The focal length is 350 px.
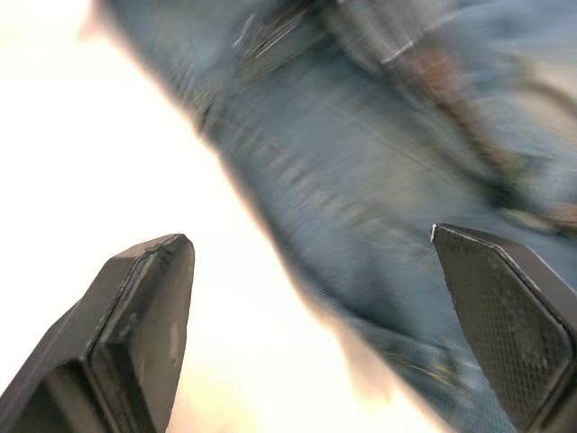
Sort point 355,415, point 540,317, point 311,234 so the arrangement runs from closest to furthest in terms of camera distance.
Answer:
point 540,317 < point 355,415 < point 311,234

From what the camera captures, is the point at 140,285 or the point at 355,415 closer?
the point at 140,285

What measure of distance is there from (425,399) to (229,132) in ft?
0.51

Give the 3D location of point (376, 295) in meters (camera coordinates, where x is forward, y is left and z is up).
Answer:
(0.149, -0.038, -0.036)

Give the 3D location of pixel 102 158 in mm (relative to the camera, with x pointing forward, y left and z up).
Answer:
(191, 99, 28)

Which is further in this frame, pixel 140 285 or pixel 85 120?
pixel 85 120

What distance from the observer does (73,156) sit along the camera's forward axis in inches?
7.53

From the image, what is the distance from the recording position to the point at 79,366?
5.5 cm

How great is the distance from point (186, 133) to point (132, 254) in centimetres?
13.8

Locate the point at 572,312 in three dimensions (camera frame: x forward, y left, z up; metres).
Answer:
(0.059, -0.048, -0.017)

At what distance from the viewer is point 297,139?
0.632ft

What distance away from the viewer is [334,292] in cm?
14.8

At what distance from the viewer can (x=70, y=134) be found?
7.92 inches

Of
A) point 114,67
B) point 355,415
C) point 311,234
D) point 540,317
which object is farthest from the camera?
point 114,67

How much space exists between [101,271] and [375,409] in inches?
4.19

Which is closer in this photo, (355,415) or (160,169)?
(355,415)

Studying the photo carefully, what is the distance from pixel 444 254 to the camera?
3.79 inches

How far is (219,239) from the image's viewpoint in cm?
16.2

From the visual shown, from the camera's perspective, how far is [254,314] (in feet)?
0.47

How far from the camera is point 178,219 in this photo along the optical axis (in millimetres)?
168

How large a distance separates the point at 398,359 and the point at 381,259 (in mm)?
43

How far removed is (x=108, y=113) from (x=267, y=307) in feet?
0.51

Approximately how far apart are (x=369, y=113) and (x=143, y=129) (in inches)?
5.06
